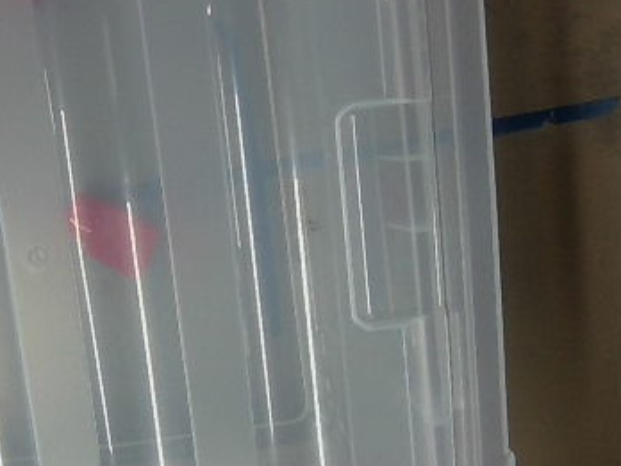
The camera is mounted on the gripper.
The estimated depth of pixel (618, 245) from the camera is 51.9 centimeters.
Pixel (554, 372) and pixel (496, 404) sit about 21.7 centimeters from each other.
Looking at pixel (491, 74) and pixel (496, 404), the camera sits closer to pixel (496, 404).
